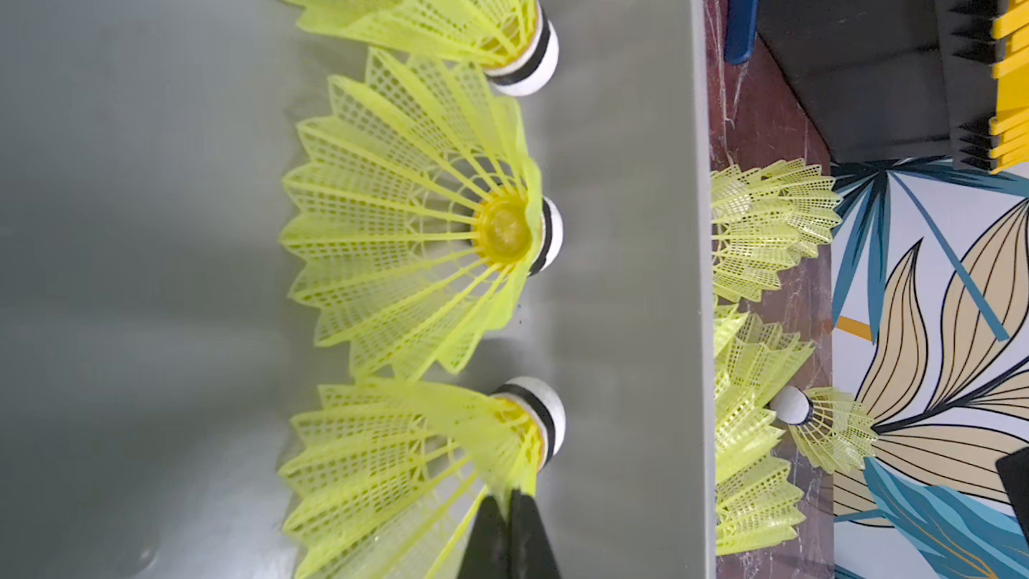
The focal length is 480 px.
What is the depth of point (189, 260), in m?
0.099
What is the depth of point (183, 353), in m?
0.098
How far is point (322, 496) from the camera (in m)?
0.117
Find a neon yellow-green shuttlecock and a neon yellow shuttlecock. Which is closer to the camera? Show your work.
Neon yellow-green shuttlecock: pixel (758, 498), depth: about 21.4 cm
Neon yellow shuttlecock: pixel (830, 424), depth: about 36.9 cm
Comparison: 21.4 < 36.9
Answer: neon yellow-green shuttlecock
